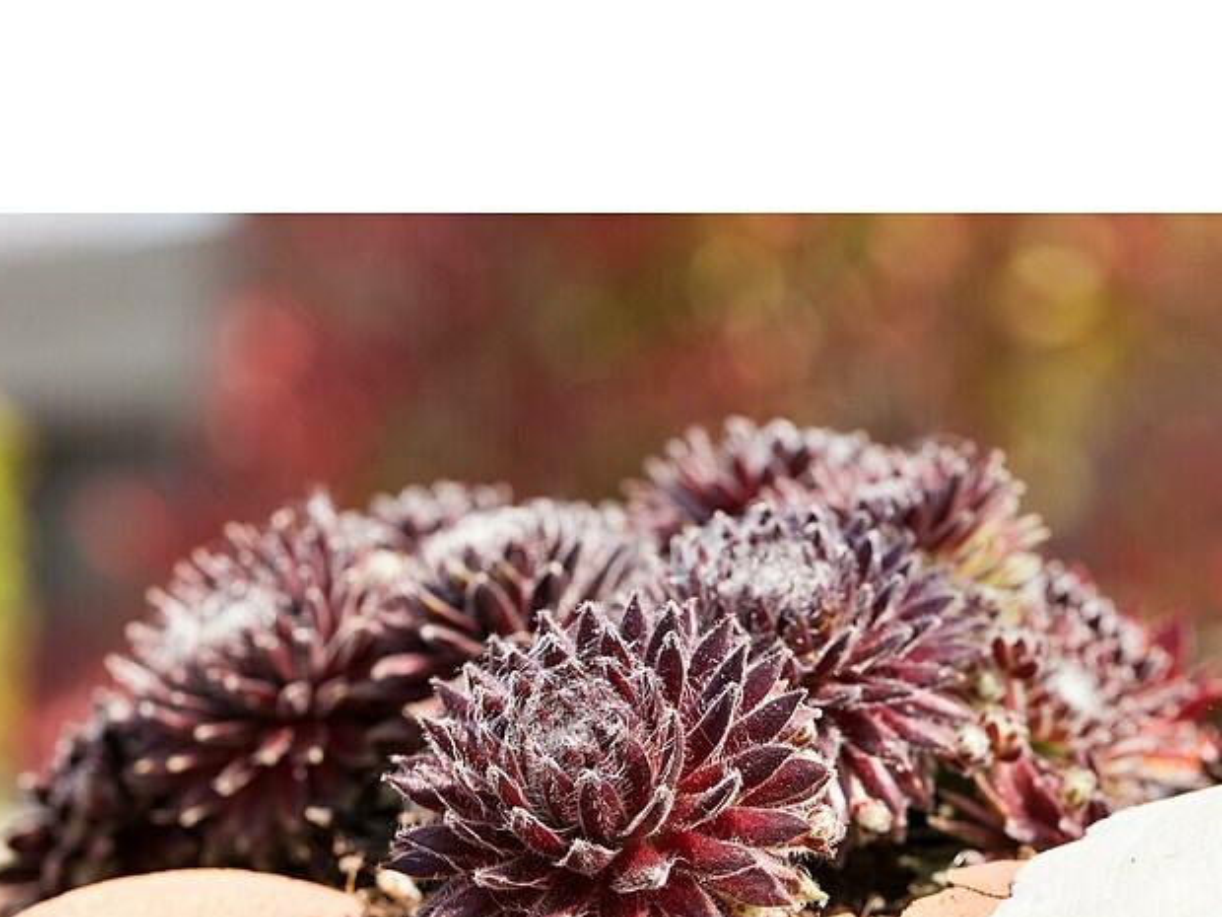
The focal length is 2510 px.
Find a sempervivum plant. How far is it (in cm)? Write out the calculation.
Position in the image: (619, 813)
Edges: (395, 785), (836, 829)
Apparent span = √((836 − 395)² + (829 − 785)²) = 443 px
Physical span ≈ 5.5 cm
Depth = focal length × physical span / apparent span = 2510 × 5.5 / 443 = 31.2 cm
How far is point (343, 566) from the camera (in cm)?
40.8
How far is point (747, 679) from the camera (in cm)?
31.6
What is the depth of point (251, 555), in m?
0.42
